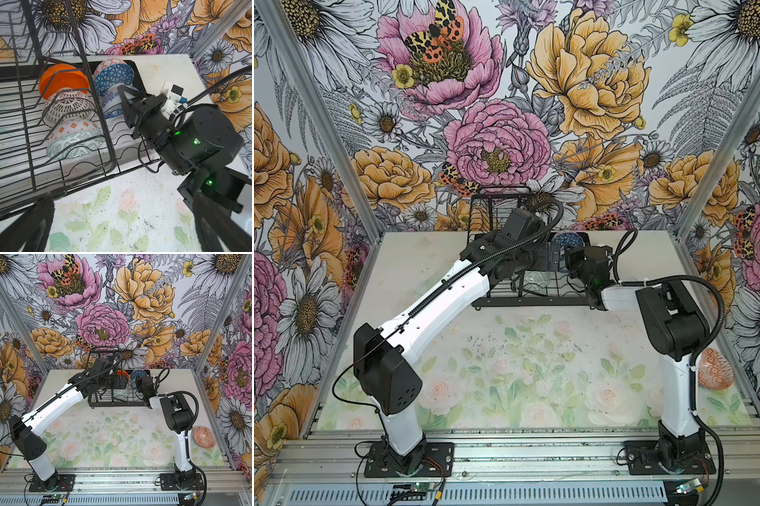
Ignoring sideways offset, the orange bowl near (x=62, y=80) is ahead of the fingertips along the tool axis by 0.253 m.
For the jaws to point directly at the orange bowl near (x=62, y=80), the camera frame direction is up.
From the hand's current position, the orange bowl near (x=62, y=80) is to the left.
